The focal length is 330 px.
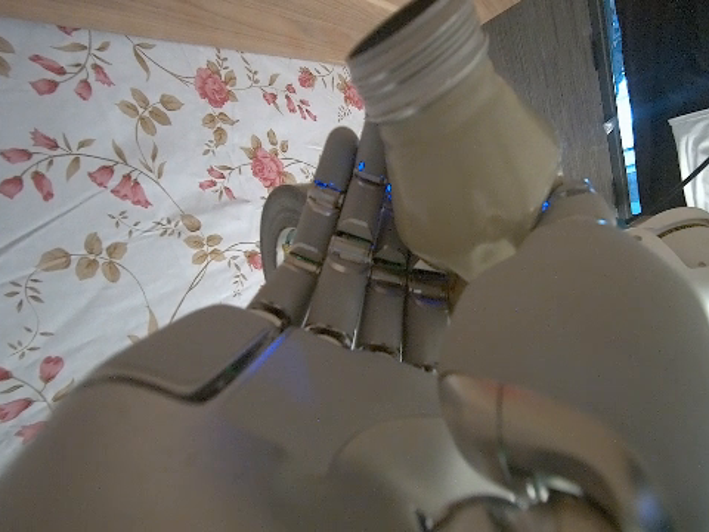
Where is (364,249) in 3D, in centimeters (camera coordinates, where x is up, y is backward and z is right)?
(0.5, -10.9, 0.4)

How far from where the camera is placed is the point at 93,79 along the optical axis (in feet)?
1.327

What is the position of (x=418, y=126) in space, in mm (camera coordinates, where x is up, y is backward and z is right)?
(32, -82, 17)

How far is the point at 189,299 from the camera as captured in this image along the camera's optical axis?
1.437 ft

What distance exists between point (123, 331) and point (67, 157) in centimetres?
17.7

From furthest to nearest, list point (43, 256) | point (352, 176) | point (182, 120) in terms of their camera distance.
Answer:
1. point (182, 120)
2. point (43, 256)
3. point (352, 176)

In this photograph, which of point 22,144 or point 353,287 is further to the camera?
point 22,144

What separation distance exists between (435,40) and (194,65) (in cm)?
52.5

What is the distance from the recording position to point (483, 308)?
0.062m

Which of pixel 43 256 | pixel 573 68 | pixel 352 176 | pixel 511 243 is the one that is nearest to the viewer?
pixel 511 243

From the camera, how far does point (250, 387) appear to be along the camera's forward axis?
62 millimetres

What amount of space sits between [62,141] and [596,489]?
0.494 meters

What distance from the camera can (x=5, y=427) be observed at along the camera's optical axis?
0.315 metres

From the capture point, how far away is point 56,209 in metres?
0.361

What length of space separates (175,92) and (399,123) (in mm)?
489

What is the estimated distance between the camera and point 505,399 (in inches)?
1.95

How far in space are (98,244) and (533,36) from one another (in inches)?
70.12

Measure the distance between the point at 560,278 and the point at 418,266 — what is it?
2.24 inches

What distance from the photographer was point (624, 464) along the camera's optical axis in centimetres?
4.1

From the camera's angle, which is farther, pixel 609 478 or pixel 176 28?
pixel 176 28

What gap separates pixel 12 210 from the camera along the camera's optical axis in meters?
0.339

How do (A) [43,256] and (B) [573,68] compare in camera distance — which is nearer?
(A) [43,256]

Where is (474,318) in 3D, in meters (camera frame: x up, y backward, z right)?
(-0.010, -0.062, 0.024)
